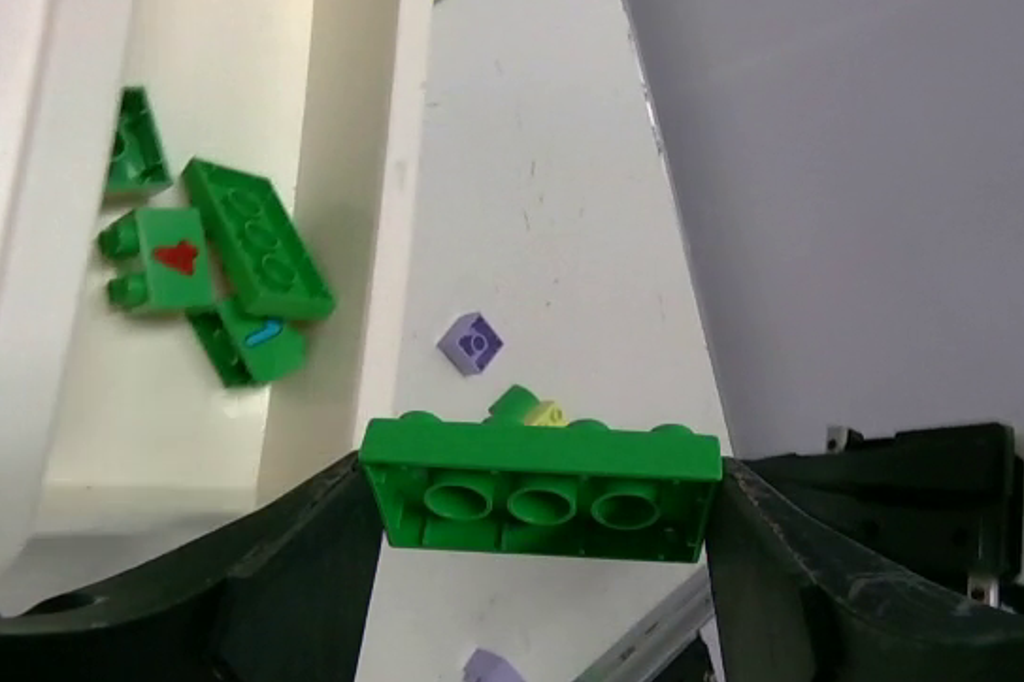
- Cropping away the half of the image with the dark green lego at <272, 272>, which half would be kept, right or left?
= right
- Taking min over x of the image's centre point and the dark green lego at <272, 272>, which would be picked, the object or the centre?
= the object
